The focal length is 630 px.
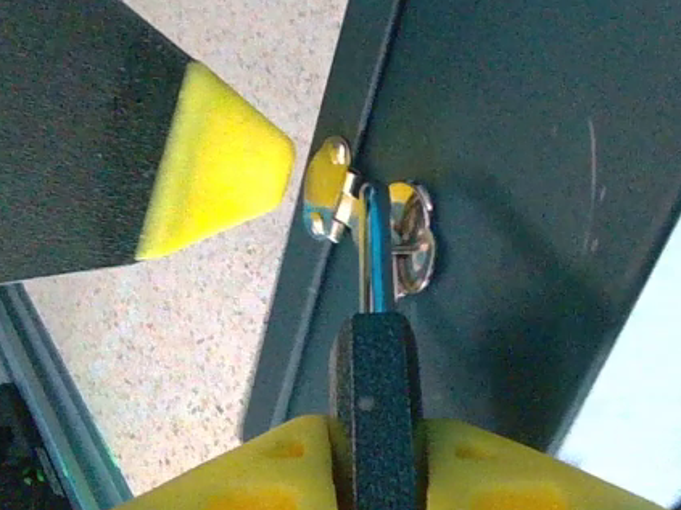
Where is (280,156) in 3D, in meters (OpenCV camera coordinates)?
(-0.012, -0.020, 0.126)

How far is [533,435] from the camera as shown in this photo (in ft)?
0.33

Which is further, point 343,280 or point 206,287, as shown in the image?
point 206,287

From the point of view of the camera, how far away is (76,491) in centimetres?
42.6

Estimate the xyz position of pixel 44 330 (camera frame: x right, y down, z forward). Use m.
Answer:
(-0.227, 0.058, 0.498)

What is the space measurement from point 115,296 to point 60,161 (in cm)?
36.6

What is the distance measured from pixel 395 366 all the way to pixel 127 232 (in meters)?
0.05

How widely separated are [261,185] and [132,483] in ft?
1.09

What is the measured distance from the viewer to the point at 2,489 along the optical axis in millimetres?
428

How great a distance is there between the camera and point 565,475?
72 millimetres

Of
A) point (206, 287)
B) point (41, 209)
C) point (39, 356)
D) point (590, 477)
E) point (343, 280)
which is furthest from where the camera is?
point (39, 356)

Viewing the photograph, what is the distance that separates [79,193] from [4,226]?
1.2 cm

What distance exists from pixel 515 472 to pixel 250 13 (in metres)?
0.38

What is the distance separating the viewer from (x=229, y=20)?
1.358 ft

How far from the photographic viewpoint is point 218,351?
1.202 feet

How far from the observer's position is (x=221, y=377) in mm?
362

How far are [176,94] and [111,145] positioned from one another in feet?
0.04

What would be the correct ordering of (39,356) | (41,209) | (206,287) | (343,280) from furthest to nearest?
1. (39,356)
2. (206,287)
3. (343,280)
4. (41,209)

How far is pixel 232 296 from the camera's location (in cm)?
36.6

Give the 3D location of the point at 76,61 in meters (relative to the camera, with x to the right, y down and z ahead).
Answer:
(-0.040, -0.029, 0.095)

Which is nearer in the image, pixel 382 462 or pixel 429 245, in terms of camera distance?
pixel 382 462

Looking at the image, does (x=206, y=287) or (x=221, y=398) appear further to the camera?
(x=206, y=287)

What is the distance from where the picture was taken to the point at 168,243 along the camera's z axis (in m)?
0.11
